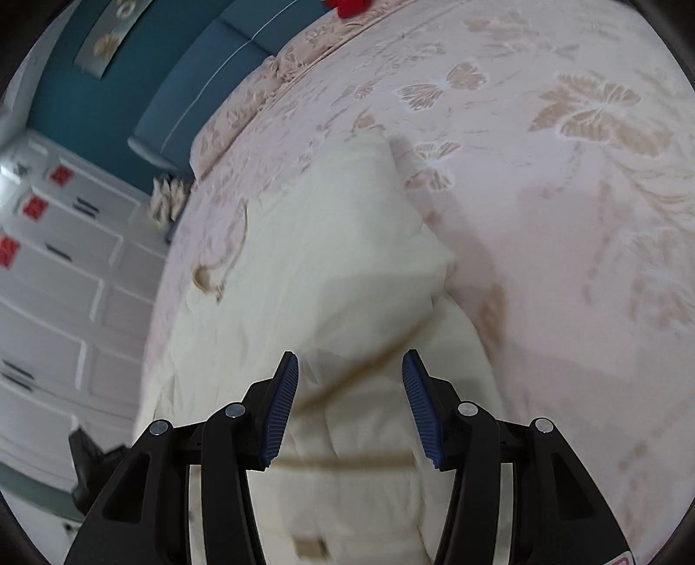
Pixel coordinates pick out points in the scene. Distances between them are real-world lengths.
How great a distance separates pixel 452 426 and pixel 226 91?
5.612 ft

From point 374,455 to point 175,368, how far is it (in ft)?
1.276

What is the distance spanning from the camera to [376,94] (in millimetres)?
321

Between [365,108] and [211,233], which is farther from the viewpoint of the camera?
[211,233]

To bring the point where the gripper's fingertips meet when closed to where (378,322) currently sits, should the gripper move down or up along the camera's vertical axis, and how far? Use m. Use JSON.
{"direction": "up", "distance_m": 0.020}

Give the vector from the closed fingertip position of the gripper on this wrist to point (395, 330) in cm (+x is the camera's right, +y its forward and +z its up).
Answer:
(2.3, 1.1, 1.7)

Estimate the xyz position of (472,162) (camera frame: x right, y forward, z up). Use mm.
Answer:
(93, 172, 99)

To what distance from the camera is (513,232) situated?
0.136 meters

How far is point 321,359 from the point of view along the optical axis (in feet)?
0.497

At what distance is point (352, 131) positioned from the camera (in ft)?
1.012

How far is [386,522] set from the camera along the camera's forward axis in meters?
0.104

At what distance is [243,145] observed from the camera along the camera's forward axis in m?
0.814

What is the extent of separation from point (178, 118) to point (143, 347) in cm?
138.3

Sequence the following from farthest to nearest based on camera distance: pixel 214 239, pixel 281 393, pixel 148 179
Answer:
pixel 148 179 → pixel 214 239 → pixel 281 393

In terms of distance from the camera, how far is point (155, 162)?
4.269ft

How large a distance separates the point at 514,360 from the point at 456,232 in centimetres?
8.9

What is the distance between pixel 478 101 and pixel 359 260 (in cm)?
20.5

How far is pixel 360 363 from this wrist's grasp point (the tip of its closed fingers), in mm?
16

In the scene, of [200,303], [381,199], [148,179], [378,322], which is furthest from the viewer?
[148,179]

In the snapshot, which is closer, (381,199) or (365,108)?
(381,199)

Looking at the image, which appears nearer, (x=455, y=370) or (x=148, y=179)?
(x=455, y=370)

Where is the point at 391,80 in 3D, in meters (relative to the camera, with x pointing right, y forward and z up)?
(0.064, 0.315, 0.325)

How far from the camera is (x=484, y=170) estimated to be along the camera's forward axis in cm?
16.3

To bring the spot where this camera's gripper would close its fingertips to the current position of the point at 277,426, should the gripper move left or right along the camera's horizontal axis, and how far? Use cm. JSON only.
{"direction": "left", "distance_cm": 2.5}

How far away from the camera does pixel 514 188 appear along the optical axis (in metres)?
0.143

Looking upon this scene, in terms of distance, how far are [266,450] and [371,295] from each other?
0.332ft

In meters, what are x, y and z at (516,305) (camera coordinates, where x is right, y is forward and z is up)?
(0.088, 0.122, -0.007)
